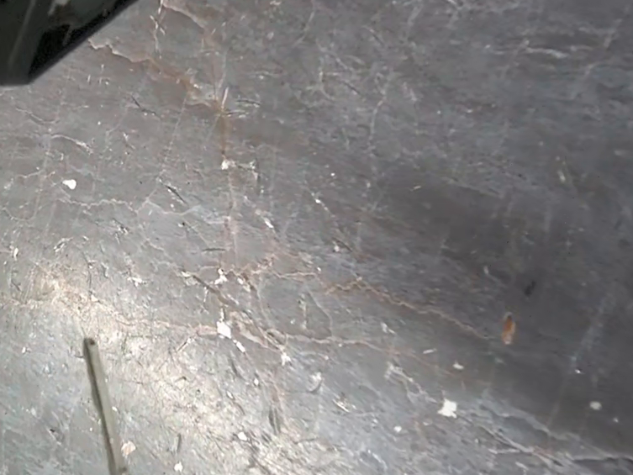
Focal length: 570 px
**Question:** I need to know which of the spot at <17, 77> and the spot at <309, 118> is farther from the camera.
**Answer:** The spot at <309, 118>.

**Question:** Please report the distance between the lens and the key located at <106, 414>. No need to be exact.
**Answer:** ~7 inches.

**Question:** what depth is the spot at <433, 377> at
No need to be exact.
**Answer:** ~7 inches.

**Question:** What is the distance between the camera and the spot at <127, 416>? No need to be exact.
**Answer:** ~7 inches.

